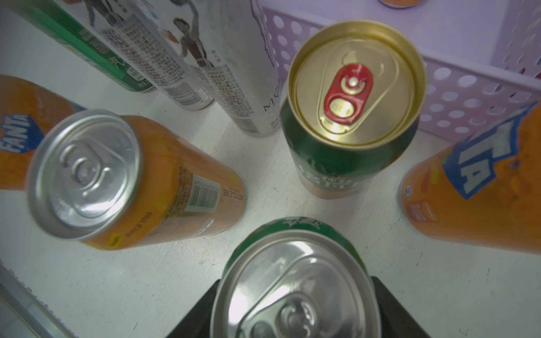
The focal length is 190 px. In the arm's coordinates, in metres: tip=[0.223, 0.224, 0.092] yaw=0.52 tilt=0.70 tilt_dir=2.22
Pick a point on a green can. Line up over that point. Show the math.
Green can: at (293, 263)
Going straight down, the gripper lands at: (287, 285)
Error right in the image ≈ 0.006 m
Error up in the image ≈ 0.015 m
Image right, in the arm's axes = (cos(yaw), sin(yaw)) = (cos(0.52), sin(0.52)) = (0.868, 0.497)
Image up, in the arm's axes = (-sin(yaw), cos(yaw)) = (-0.497, 0.868)
Move = error right · image right + error up · image up = 0.006 · (0.868, 0.497) + 0.015 · (-0.497, 0.868) = (-0.002, 0.016) m
Target = tip + move = (0.223, 0.224) + (-0.002, 0.016) = (0.221, 0.240) m
Length of the move = √((-0.002)² + 0.016²) = 0.016 m
Lined up to begin with (within 0.02 m)? 0.016 < 0.02, so yes
